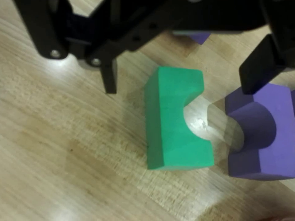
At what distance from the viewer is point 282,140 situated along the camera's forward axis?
178 mm

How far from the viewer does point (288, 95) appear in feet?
0.633

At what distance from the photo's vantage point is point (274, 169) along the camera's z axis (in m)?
0.170

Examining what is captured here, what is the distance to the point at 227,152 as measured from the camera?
0.205m

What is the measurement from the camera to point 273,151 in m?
0.174

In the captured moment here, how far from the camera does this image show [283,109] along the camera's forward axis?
0.187 meters

